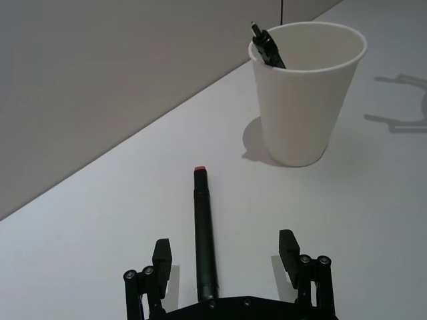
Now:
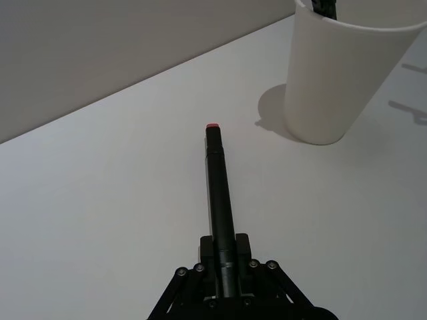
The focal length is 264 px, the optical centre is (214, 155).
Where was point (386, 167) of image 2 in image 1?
[366, 178]
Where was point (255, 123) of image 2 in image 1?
[242, 156]
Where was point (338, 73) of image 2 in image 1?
[297, 109]
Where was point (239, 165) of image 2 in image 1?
[230, 196]
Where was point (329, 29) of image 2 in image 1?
[278, 77]
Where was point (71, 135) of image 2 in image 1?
[82, 190]
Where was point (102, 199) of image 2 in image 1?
[113, 244]
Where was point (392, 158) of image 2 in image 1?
[371, 169]
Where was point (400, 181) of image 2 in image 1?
[380, 191]
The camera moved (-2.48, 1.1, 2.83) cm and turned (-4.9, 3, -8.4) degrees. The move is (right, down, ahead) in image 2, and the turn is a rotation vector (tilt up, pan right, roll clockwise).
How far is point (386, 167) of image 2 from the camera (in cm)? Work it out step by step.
Same point in image 1: (366, 178)
Lens distortion: small
With the camera's turn undone = (366, 178) rotated by (4.9, -3, 8.4) degrees = (344, 175)
Disparity in x = 344 − 386 = -42 px
Pixels from centre = 344 − 214 = 130 px
Depth = (focal length × move right − pixels from centre × move ahead) ÷ disparity = (264 × (-2.48) − 130 × 2.83) ÷ (-42) = (-654.72 − 367.9) ÷ (-42) = -1022.62 ÷ (-42) = 24.3 cm
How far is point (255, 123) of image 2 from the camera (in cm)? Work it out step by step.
Same point in image 1: (242, 156)
Lens distortion: small
With the camera's turn undone = (242, 156) rotated by (4.9, -3, 8.4) degrees = (229, 137)
Disparity in x = 229 − 255 = -26 px
Pixels from centre = 229 − 214 = 15 px
Depth = (focal length × move right − pixels from centre × move ahead) ÷ disparity = (264 × (-2.48) − 15 × 2.83) ÷ (-26) = (-654.72 − 42.45) ÷ (-26) = -697.17 ÷ (-26) = 26.8 cm
